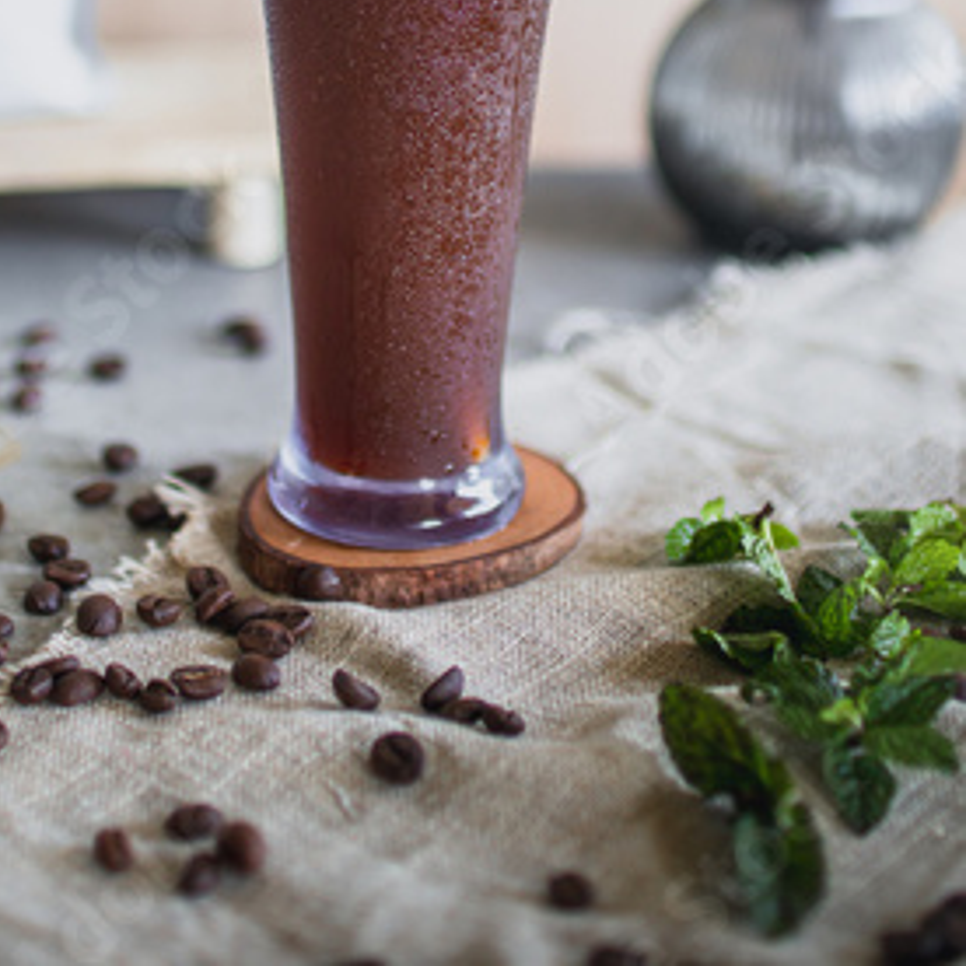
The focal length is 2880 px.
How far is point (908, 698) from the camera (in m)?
0.582
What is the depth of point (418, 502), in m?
0.662
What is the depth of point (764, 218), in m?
0.863
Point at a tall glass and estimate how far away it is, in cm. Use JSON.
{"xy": [404, 120], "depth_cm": 64.1}
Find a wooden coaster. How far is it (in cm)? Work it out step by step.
Position in the image: (428, 565)
Endpoints: (243, 565), (579, 533)
Size in pixels = √((579 − 243)² + (565 − 533)²) = 338 px
Actual size ≈ 7.6 cm
Distance from the camera = focal length × actual size / size in pixels = 2880 × 7.6 / 338 = 64.8 cm
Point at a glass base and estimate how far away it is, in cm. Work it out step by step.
Position in the image: (397, 502)
Endpoints: (271, 498), (519, 502)
Size in pixels = √((519 − 271)² + (502 − 498)²) = 248 px
Actual size ≈ 5.7 cm
Distance from the camera = focal length × actual size / size in pixels = 2880 × 5.7 / 248 = 66.2 cm
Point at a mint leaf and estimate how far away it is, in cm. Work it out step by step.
Position in the image: (778, 866)
Endpoints: (778, 810), (778, 932)
Size in pixels = 932 − 810 = 122 px
Actual size ≈ 2.3 cm
Distance from the camera = focal length × actual size / size in pixels = 2880 × 2.3 / 122 = 54.3 cm
